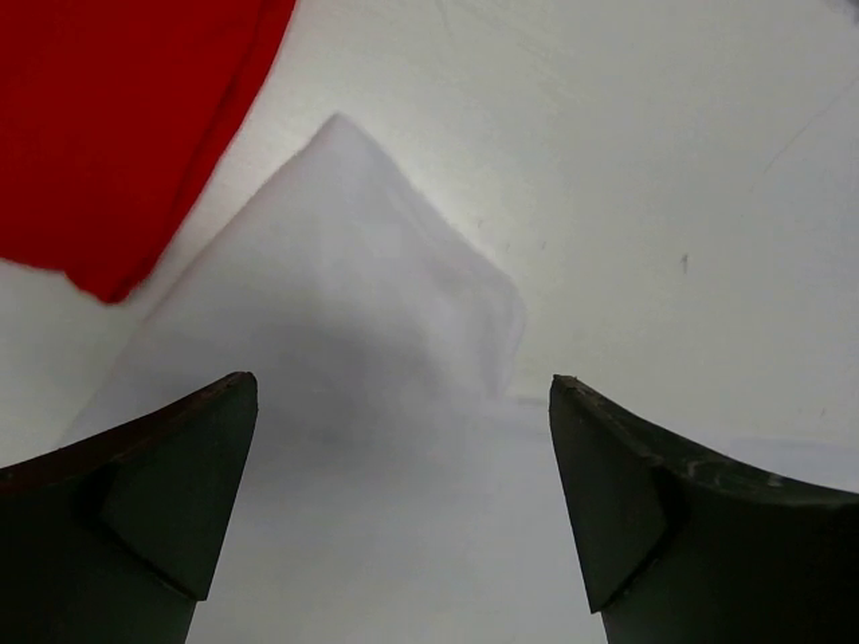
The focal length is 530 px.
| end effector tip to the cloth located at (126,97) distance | 16.1 cm. |
